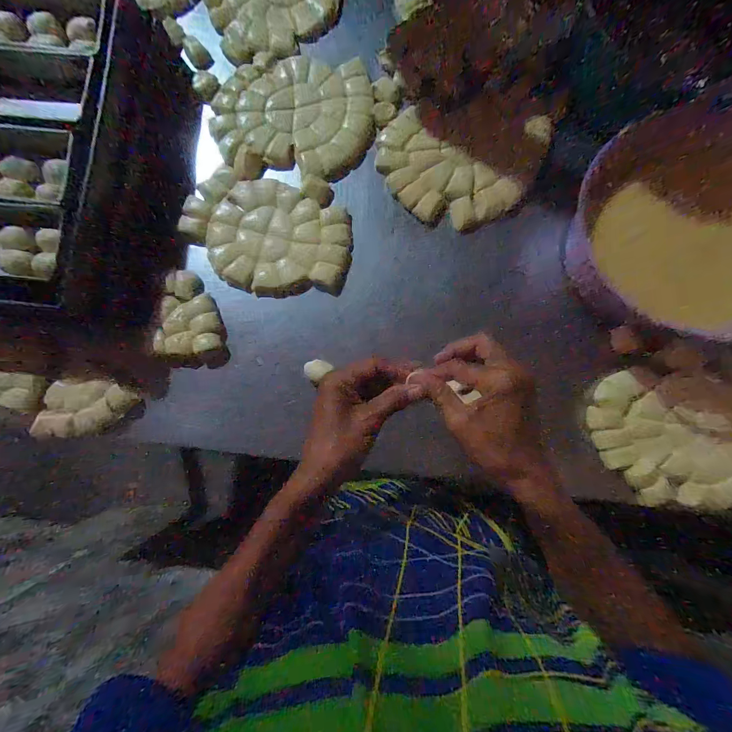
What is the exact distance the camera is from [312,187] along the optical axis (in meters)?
0.53

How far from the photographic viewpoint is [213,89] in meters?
0.54

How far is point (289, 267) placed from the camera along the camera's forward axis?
1.686ft

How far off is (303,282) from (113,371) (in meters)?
0.29

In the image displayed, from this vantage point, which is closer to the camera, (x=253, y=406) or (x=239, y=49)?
(x=253, y=406)

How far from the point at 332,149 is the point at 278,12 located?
23.3cm

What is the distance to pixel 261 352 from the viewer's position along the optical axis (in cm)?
50.3

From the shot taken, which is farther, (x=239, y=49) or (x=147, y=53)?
(x=239, y=49)

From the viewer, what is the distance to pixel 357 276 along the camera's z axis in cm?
52.2

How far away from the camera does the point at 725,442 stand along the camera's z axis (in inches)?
18.76

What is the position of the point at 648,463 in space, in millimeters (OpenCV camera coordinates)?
(389, 134, 485)

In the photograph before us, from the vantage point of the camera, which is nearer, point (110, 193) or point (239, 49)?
point (110, 193)

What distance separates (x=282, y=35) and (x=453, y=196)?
36.8 cm

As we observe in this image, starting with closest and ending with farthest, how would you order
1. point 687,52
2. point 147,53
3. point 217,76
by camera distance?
point 687,52 < point 147,53 < point 217,76

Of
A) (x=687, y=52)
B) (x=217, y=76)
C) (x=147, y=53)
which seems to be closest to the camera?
(x=687, y=52)

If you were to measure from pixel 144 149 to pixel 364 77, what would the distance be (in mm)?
337

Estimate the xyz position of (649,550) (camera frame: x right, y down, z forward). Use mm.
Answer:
(372, 242, 462)

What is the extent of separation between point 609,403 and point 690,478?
0.459 feet

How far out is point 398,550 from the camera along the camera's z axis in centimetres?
34.1

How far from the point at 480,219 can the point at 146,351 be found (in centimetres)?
51.6

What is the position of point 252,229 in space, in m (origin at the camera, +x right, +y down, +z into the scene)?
(-0.166, -0.200, 0.515)

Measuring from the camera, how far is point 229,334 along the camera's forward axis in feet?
1.67

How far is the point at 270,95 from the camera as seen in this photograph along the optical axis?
0.53m
